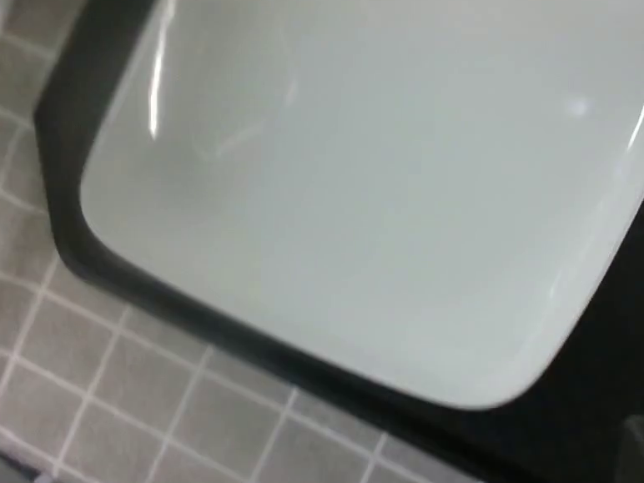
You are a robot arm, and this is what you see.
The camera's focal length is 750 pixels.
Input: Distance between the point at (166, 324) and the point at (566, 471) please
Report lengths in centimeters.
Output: Around 20.6 cm.
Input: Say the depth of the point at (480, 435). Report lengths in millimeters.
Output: Around 335 mm.
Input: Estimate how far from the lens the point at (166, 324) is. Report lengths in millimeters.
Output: Around 390 mm.
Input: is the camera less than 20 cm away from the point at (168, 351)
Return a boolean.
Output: False
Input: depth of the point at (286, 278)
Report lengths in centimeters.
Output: Around 37.0 cm.
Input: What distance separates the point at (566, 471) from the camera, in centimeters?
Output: Around 32.1 cm.
